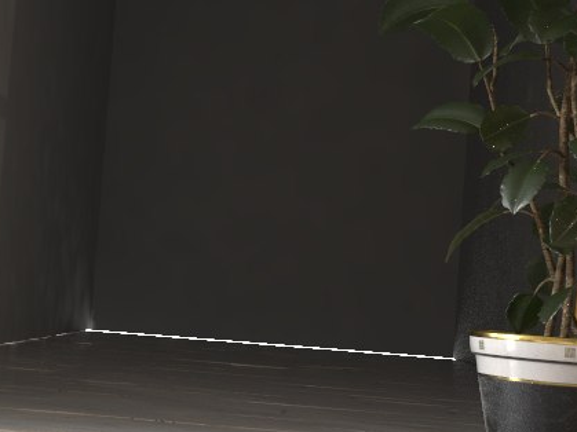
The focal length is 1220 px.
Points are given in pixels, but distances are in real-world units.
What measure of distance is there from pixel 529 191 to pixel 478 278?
5.71 m

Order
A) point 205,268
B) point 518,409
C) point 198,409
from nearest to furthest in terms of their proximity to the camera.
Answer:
point 518,409 < point 198,409 < point 205,268

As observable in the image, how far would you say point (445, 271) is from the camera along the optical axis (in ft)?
29.3

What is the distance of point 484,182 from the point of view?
26.5ft

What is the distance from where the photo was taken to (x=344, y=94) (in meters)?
9.02

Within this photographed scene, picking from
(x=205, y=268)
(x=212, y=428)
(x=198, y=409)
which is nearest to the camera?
(x=212, y=428)

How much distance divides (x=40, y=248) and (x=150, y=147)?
7.68 feet

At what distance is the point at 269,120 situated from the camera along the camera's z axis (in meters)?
9.00

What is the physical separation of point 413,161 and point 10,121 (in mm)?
3908

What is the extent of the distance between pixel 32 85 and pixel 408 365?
2.73 metres

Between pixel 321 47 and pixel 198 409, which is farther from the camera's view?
pixel 321 47

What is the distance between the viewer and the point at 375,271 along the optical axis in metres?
8.94

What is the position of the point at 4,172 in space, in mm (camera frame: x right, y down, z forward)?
(-1359, -209, 5748)

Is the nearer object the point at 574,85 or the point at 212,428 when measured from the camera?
the point at 574,85

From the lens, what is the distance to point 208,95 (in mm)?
9007

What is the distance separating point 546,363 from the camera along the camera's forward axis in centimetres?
235

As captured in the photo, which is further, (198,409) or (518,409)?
(198,409)

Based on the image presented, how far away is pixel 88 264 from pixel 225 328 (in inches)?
43.7

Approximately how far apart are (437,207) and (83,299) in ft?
8.66

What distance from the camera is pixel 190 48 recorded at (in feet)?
29.6

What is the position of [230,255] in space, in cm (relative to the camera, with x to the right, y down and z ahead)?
(-43, 29, 893)

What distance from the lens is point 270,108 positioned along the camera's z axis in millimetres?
9011

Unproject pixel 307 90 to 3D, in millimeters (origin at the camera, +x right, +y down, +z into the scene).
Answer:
(137, -926, 9022)
